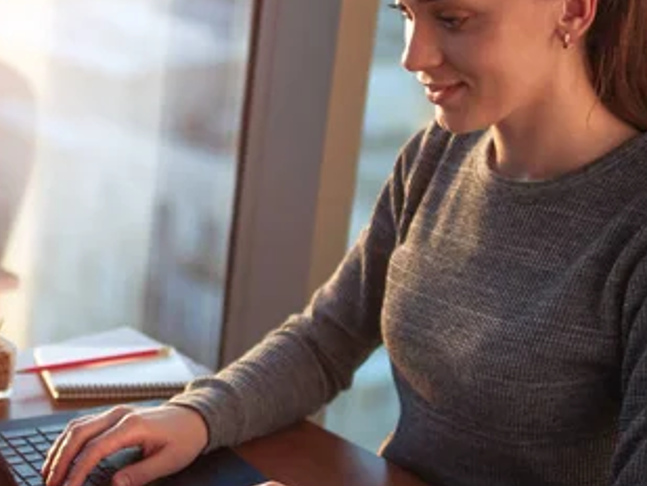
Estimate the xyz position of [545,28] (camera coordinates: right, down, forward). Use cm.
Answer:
(22, -21, 147)

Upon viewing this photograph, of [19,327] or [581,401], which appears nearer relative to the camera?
[581,401]

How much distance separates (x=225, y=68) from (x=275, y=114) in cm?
11

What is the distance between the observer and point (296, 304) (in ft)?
7.84

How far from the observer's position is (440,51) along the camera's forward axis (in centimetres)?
147

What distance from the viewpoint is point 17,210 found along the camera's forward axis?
2.16 m

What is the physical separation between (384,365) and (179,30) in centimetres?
82

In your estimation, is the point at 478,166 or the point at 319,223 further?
the point at 319,223

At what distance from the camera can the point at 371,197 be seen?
8.29 feet

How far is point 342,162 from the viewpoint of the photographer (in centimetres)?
235

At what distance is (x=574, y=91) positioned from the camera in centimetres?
154

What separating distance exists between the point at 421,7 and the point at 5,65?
0.82 metres

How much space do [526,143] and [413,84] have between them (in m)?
0.97

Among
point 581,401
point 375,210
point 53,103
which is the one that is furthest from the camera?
point 53,103

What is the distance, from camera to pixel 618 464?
138 centimetres

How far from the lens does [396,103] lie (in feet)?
8.25

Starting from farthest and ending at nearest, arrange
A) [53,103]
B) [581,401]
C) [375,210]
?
[53,103], [375,210], [581,401]

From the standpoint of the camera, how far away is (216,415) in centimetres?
155

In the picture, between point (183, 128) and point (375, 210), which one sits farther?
point (183, 128)

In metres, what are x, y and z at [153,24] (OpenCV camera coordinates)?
(-0.26, -0.34, 2.28)

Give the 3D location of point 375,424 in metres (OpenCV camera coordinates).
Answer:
(0.10, 0.34, 2.79)

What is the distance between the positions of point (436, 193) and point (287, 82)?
0.70 m

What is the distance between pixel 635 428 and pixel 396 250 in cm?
43
